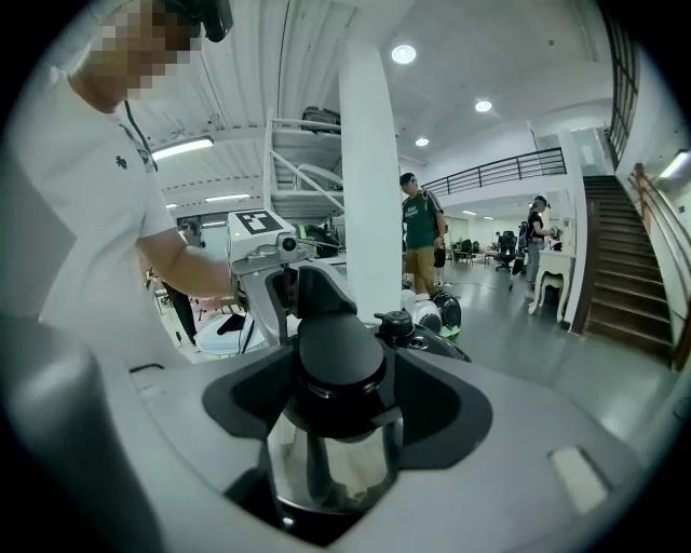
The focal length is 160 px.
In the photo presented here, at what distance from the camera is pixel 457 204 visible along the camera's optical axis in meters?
5.45

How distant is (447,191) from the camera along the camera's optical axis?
18.779ft

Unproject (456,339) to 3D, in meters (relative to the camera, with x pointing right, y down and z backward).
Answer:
(0.952, 0.603, -1.200)

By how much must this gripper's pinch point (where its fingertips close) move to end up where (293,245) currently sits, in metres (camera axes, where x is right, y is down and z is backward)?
(-0.062, -0.085, -0.099)

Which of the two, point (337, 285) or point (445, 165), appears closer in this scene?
point (337, 285)

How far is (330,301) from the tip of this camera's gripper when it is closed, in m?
0.08

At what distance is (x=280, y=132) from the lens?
0.80 m

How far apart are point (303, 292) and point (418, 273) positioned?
1710 millimetres

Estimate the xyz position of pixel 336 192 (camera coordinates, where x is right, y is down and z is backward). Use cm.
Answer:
(-6.3, -48.8, -97.3)

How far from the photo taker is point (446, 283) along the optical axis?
288.6cm

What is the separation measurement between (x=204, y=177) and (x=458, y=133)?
792.6cm

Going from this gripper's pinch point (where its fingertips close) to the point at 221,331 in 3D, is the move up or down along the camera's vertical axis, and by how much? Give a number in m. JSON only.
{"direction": "down", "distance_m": 0.274}

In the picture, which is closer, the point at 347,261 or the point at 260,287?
the point at 260,287

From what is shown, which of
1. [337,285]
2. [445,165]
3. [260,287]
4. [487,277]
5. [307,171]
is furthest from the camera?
[445,165]

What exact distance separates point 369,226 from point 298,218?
1.25m

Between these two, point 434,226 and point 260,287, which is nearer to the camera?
point 260,287

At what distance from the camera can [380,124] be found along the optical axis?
2.428ft

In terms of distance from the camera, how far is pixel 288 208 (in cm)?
127.4

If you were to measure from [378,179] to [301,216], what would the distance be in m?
1.13

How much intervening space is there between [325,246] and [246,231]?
90.6 cm

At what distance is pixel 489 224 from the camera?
5.71 metres

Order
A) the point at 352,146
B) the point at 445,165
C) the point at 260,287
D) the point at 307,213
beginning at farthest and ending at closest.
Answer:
1. the point at 445,165
2. the point at 307,213
3. the point at 352,146
4. the point at 260,287

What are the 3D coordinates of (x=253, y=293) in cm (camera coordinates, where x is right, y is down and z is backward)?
(-9.0, 2.2, -14.5)

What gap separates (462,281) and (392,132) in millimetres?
3292

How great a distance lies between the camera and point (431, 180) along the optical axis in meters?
6.28

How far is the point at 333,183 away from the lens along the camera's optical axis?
1080 mm

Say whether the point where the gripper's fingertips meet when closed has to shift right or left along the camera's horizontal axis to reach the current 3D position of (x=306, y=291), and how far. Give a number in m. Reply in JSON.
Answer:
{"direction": "left", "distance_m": 0.048}
